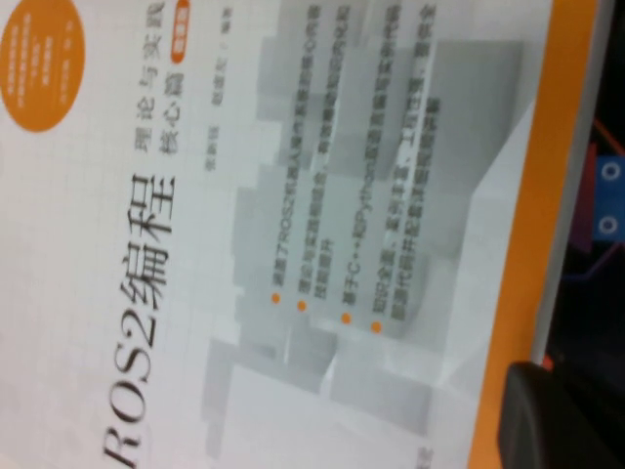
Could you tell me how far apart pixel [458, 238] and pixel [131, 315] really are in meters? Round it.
0.11
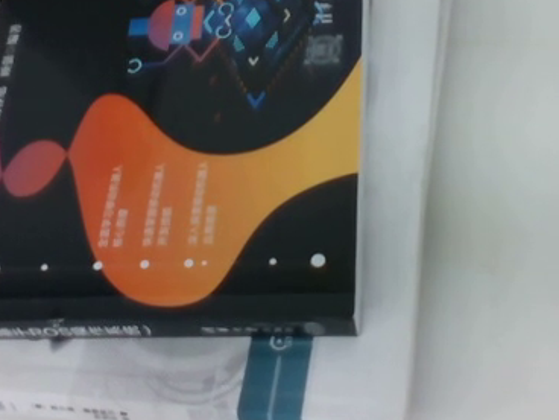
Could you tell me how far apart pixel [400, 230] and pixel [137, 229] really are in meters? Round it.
0.09
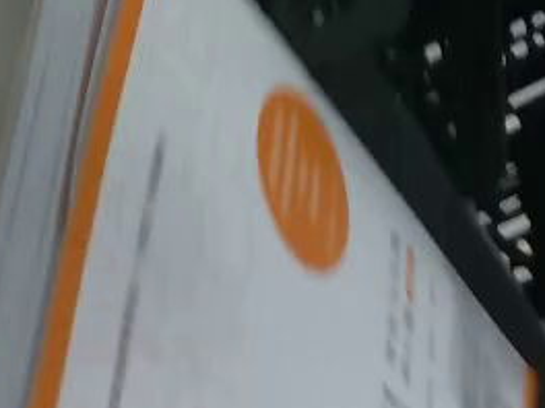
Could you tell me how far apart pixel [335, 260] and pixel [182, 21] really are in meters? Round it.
0.08
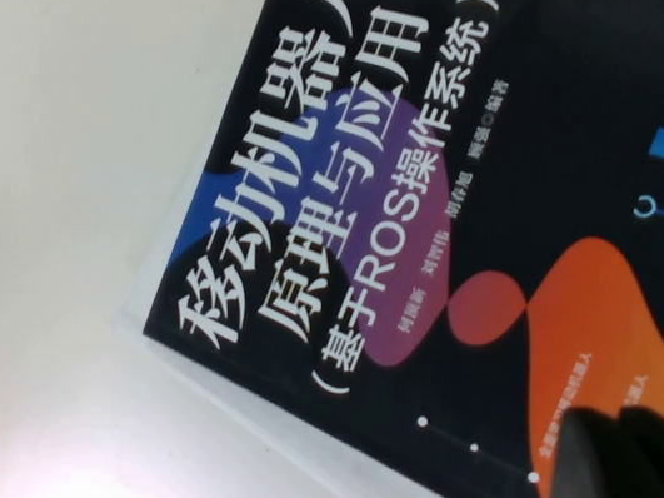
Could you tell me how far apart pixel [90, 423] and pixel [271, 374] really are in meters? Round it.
0.14
